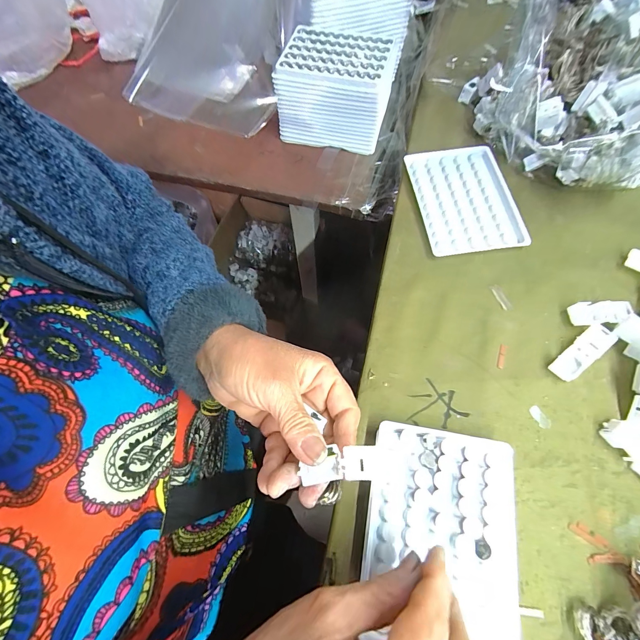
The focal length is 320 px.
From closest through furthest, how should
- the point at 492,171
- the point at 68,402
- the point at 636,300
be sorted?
the point at 68,402 → the point at 636,300 → the point at 492,171

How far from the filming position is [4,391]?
0.525 ft

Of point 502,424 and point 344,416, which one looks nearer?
point 344,416

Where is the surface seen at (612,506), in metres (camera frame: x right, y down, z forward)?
(0.207, 0.132, 0.227)

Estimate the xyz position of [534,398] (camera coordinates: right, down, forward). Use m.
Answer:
(0.171, 0.063, 0.256)

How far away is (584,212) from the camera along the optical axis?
31.8 centimetres

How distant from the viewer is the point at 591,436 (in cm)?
24.3

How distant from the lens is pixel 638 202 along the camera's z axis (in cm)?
32.9

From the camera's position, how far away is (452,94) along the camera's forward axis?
15.20 inches

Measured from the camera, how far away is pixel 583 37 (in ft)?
1.023

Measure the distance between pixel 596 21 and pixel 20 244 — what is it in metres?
0.505

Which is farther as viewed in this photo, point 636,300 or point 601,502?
point 636,300

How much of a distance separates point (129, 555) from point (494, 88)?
52.6 cm

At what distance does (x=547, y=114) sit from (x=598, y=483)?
318 millimetres

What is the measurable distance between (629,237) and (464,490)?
0.979 feet

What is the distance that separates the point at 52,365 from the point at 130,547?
127 millimetres

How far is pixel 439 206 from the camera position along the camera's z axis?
1.078 ft

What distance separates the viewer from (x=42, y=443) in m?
0.176

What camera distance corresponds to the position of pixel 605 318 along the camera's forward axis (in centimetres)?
26.8

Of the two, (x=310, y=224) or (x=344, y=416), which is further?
(x=310, y=224)

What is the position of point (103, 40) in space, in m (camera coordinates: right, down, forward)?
(-0.317, -0.410, 0.468)

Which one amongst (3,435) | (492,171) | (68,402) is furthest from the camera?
(492,171)

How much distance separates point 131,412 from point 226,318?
0.299 feet
